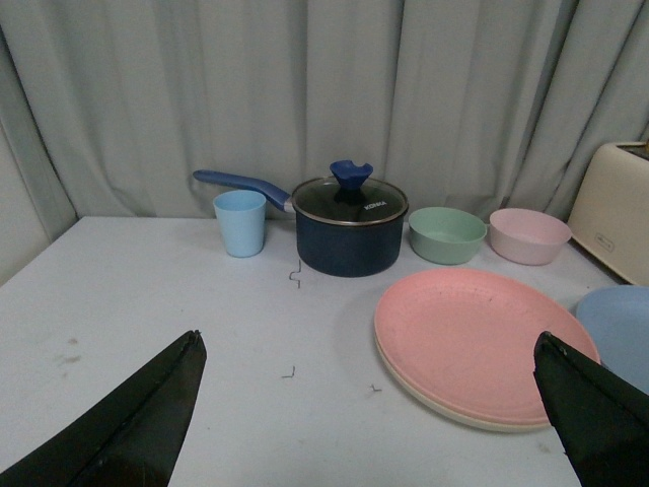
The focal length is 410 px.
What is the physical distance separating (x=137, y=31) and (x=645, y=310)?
74.7cm

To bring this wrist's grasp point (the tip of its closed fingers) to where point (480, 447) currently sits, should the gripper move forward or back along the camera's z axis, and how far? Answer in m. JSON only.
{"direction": "forward", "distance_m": 0.247}

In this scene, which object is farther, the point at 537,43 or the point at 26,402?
the point at 537,43

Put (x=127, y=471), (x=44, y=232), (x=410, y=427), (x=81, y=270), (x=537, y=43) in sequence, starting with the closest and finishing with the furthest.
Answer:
(x=127, y=471) → (x=410, y=427) → (x=537, y=43) → (x=81, y=270) → (x=44, y=232)

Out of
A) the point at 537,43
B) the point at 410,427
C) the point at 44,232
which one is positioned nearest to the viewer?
the point at 410,427

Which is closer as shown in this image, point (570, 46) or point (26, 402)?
point (26, 402)

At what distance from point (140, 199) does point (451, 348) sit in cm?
55.3

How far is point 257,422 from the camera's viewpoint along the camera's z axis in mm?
369

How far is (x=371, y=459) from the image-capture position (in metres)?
0.340

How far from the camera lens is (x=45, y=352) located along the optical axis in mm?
445

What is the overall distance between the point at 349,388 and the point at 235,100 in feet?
1.384

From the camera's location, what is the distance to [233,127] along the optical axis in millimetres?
603

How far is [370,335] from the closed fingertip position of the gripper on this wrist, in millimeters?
377

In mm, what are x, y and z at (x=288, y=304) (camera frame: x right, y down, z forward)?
(-46, 70, 516)

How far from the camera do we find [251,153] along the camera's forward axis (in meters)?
0.631

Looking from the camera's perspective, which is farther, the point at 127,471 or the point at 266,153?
the point at 266,153

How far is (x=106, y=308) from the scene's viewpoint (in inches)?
20.04

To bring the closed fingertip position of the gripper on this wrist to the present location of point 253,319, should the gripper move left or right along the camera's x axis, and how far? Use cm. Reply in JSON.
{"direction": "left", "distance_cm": 9.6}

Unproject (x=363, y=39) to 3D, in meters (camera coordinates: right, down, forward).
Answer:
(0.052, -0.281, 0.537)

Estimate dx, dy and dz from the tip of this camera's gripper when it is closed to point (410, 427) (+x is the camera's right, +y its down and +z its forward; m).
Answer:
(0.069, 0.140, 0.264)

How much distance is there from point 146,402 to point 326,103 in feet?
1.854

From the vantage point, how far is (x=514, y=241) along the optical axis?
60.0cm

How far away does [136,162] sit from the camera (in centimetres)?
64.6

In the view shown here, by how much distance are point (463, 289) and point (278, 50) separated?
40.5 centimetres

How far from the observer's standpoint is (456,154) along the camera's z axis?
2.091ft

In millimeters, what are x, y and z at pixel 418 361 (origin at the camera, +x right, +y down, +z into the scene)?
(99, 118, 426)

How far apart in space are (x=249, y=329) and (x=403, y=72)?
1.308 ft
